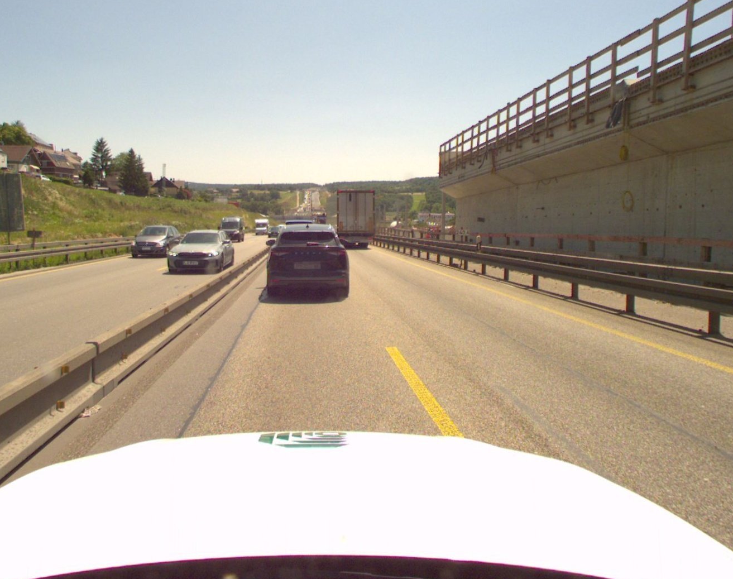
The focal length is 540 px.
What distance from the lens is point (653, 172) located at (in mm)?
15975

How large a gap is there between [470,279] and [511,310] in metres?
5.86

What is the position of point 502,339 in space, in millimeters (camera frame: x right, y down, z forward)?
(1765, 639, 7751)

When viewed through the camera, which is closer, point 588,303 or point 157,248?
point 588,303

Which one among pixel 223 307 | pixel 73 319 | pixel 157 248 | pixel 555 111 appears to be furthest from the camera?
pixel 157 248

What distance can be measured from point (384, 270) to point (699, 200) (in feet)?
30.1

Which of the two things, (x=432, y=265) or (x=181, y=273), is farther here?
(x=432, y=265)

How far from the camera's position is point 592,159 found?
59.5 ft

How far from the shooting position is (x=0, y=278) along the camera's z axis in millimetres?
14979

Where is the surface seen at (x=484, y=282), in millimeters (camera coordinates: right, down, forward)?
(3103, -237, 15387)

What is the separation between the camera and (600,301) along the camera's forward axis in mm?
11831

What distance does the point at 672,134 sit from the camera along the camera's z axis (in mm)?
14132

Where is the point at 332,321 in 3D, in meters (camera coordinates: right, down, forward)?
(-0.61, 0.50, 8.91)

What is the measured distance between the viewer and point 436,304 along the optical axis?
1113cm

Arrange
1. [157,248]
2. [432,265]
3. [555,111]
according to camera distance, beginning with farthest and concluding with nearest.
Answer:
1. [157,248]
2. [432,265]
3. [555,111]

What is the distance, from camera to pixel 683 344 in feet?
25.1

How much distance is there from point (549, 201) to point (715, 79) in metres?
10.5

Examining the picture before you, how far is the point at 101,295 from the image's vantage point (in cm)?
1194

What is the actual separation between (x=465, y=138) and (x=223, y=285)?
2080 cm

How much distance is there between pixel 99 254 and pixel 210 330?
2016 centimetres

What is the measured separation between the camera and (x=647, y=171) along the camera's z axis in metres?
16.2

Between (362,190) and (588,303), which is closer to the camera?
(588,303)

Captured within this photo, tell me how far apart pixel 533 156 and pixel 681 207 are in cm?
696
